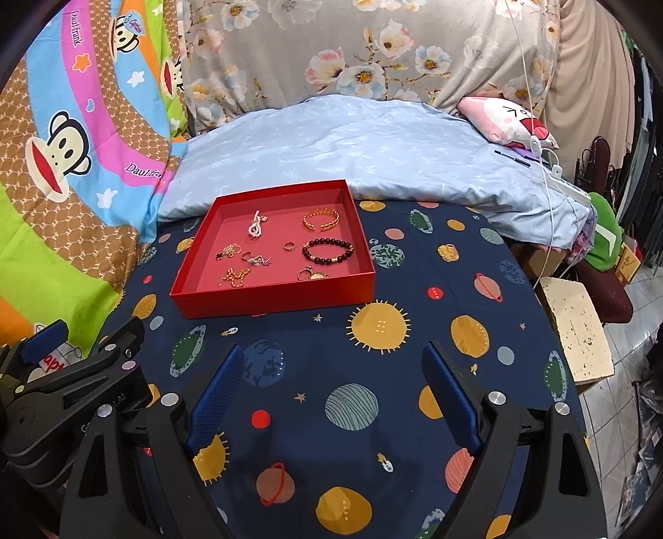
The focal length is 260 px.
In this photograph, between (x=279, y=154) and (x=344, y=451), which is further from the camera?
(x=279, y=154)

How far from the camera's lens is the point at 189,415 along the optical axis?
0.07m

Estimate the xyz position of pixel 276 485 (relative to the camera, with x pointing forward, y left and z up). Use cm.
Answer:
(16.6, 4.9, -17.9)

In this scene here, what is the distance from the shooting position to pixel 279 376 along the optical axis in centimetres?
24.2

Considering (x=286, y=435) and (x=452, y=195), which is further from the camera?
(x=452, y=195)

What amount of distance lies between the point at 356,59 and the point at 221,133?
2.114 feet

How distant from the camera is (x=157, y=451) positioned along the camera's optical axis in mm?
46

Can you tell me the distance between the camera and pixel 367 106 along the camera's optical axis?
0.91m

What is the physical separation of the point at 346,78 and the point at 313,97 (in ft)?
0.57

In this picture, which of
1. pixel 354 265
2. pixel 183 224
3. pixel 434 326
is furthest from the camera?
pixel 183 224

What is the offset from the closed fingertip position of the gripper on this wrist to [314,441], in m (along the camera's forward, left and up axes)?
(0.067, 0.018, -0.108)

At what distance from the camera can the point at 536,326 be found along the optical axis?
0.839 ft

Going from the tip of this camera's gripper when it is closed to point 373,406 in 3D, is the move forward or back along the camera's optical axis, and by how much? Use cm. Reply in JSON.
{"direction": "forward", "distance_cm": 8.7}

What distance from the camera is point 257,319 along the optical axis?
29.2cm

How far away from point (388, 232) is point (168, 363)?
0.36 metres

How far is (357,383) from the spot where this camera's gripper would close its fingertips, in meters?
0.12

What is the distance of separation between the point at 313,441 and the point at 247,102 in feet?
4.16

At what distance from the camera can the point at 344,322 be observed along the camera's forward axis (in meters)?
0.28

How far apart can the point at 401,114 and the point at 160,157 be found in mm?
902

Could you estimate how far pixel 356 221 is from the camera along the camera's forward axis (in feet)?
1.16

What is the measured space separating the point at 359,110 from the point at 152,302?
1001 millimetres

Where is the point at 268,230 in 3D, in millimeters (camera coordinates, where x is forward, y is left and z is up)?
(415, 107, 81)

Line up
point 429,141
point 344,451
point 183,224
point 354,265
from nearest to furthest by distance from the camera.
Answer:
point 344,451
point 354,265
point 183,224
point 429,141

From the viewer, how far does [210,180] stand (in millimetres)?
500

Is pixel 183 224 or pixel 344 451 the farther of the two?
pixel 183 224

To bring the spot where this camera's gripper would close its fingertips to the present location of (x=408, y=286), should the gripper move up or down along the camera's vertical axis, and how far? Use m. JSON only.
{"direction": "up", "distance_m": 0.027}

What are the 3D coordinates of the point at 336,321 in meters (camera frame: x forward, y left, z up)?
(0.285, -0.004, -0.048)
